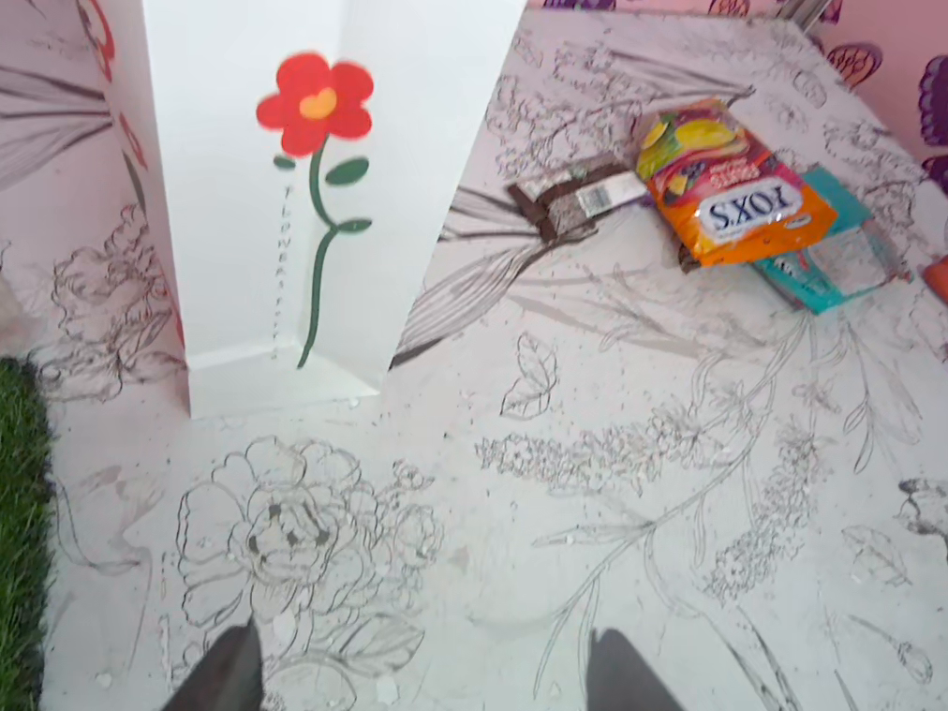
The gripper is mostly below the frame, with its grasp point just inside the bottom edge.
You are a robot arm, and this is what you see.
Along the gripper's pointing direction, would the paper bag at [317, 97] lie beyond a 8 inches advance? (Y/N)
N
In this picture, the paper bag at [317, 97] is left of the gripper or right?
Left
